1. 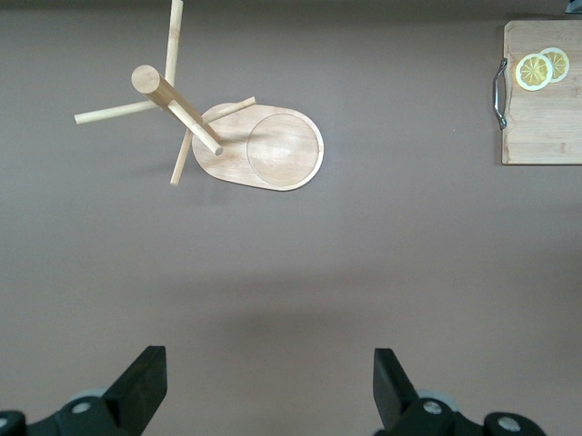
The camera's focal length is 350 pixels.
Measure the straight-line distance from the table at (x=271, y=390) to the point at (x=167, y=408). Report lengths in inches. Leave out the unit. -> 7.3
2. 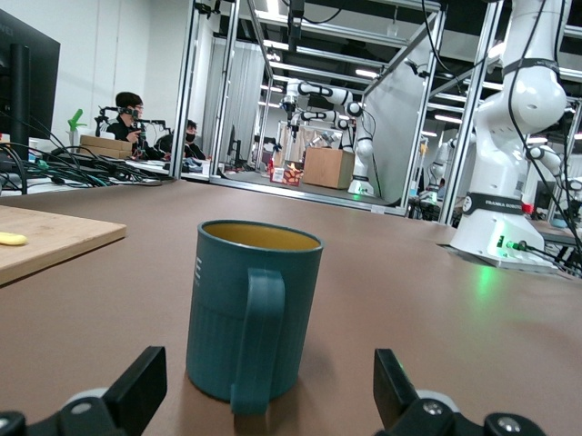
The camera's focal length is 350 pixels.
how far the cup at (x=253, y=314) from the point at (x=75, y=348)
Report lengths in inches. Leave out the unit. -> 5.7
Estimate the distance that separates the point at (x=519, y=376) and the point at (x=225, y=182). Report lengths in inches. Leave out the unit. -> 73.2
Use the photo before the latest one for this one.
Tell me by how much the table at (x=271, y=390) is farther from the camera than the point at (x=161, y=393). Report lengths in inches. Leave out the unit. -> 18.6
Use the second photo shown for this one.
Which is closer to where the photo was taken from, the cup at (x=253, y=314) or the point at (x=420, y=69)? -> cup at (x=253, y=314)
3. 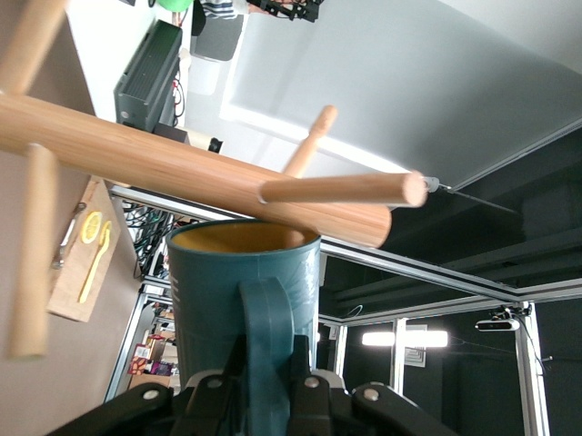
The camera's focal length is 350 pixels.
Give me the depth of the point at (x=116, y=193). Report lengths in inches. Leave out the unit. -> 29.0
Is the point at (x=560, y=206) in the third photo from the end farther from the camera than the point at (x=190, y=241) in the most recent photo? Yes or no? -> Yes.
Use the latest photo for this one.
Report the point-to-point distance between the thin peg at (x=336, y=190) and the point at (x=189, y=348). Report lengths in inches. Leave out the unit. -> 3.9
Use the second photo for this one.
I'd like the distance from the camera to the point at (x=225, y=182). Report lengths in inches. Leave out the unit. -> 79.6
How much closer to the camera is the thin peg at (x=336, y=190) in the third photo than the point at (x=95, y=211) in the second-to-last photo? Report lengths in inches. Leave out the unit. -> 20.4
